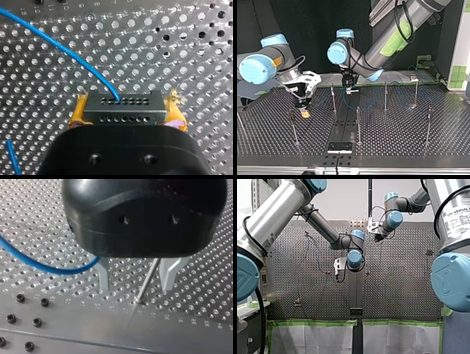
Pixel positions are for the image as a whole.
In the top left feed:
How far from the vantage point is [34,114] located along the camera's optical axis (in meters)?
0.344

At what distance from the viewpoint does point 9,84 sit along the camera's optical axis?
335 millimetres

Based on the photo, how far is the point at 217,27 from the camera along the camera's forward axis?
9.65 inches

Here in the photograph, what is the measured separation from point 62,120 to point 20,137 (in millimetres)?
90

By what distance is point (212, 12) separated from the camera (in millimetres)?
241

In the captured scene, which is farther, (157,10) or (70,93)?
(70,93)

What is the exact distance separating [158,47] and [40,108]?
7.85 inches

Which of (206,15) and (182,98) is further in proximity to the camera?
(182,98)

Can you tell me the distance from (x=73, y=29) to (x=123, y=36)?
0.066m

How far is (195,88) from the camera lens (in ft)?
0.897

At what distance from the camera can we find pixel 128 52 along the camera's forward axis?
0.278 metres

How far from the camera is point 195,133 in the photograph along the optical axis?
0.292m

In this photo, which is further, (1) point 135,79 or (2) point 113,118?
(1) point 135,79

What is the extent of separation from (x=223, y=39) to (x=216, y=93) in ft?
0.216

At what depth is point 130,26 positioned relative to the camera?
0.267 metres

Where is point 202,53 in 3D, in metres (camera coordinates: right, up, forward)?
(0.104, 0.041, 0.261)

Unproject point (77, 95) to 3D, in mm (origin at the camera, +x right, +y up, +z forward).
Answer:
(-56, -12, 315)
